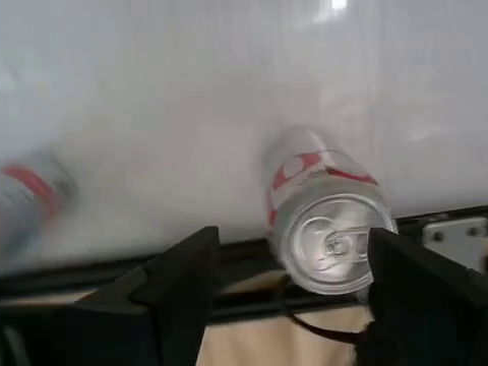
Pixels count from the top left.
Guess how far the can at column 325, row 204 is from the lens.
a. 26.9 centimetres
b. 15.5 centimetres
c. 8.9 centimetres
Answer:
b
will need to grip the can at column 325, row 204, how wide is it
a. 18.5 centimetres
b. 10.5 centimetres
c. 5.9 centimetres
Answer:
c
